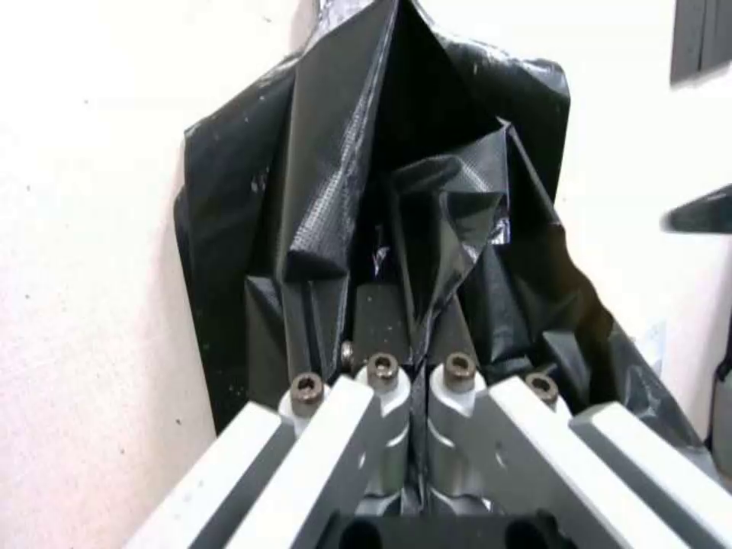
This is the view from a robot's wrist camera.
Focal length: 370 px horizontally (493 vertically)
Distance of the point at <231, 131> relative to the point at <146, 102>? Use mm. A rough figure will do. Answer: 66 millimeters
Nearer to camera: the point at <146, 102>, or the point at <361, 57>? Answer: the point at <361, 57>
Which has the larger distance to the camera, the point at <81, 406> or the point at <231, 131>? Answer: the point at <81, 406>
